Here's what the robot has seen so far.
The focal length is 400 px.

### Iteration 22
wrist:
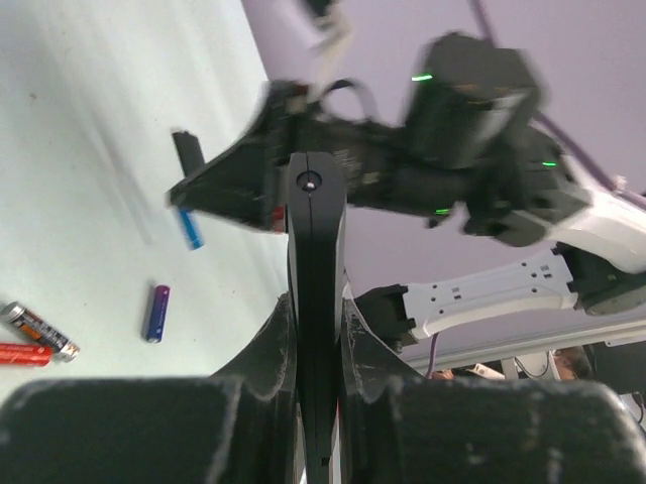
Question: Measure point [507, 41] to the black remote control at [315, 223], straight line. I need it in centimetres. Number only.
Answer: 77.5

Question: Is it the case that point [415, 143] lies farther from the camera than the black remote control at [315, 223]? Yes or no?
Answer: yes

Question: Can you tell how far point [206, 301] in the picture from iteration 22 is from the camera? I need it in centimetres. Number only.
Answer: 35.3

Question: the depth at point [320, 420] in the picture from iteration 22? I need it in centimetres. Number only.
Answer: 11.6


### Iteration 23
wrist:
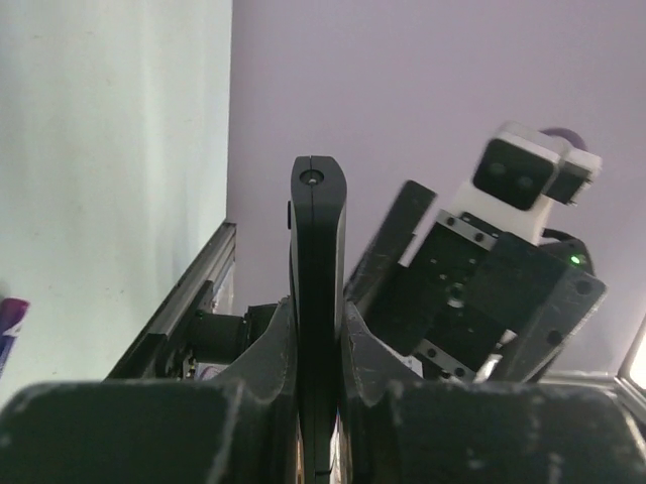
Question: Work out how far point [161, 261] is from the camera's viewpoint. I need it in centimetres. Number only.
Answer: 40.0

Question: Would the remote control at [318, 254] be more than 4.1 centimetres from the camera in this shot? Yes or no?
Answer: yes

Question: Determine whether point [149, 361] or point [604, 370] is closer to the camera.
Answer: point [149, 361]

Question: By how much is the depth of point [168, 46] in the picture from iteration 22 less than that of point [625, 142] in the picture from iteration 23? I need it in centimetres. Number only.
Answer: 34.4

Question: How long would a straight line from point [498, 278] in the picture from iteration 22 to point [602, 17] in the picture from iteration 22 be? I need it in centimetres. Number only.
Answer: 52.7

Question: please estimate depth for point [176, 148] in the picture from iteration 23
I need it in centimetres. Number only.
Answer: 41.2

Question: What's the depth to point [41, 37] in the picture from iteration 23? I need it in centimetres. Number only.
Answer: 19.8

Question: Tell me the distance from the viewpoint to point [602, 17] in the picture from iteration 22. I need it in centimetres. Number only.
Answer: 66.0

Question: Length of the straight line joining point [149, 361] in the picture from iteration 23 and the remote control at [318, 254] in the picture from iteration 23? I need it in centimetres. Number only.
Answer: 36.1

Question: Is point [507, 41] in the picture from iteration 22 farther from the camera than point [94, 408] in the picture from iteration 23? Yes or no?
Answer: yes

